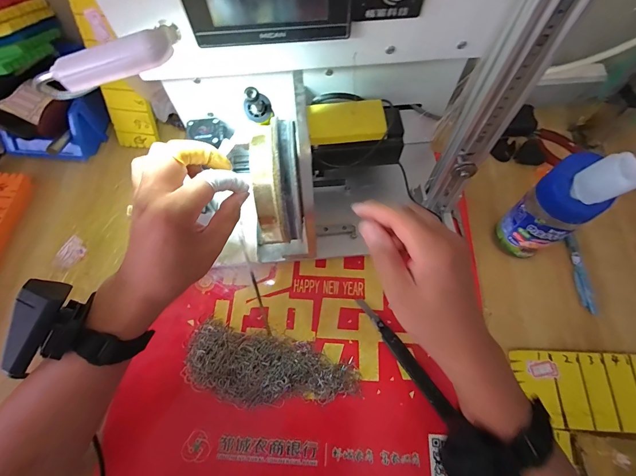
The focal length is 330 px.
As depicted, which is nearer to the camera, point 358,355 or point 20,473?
point 20,473

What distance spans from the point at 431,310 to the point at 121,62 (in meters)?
0.28

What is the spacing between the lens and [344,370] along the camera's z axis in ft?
1.30

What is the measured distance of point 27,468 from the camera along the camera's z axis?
278 mm

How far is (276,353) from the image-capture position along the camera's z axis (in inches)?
15.59

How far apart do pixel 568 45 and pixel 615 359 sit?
436mm

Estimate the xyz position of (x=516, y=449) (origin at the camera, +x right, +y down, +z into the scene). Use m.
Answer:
(0.148, 0.158, 0.247)

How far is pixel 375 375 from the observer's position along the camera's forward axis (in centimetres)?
39.7

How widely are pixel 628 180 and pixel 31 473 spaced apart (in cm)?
56.6

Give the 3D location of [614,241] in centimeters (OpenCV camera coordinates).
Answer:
(42.8, 0.5, 47.9)

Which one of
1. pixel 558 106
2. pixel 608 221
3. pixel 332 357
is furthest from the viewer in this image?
pixel 558 106

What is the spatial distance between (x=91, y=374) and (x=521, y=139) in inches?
25.22

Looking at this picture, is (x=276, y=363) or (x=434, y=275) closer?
(x=434, y=275)

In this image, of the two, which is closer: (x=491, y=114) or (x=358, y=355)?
(x=491, y=114)

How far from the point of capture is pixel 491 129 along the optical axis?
311 millimetres

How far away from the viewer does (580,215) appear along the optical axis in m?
0.34

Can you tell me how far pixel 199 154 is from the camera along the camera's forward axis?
11.03 inches

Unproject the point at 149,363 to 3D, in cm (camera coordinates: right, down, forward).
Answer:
(-21.2, 15.8, 41.9)

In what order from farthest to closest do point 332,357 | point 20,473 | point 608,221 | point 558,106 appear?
point 558,106 → point 608,221 → point 332,357 → point 20,473

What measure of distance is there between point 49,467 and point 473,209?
0.58 metres

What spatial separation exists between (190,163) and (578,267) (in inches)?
19.13

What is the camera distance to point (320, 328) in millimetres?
420

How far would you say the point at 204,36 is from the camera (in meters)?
0.29
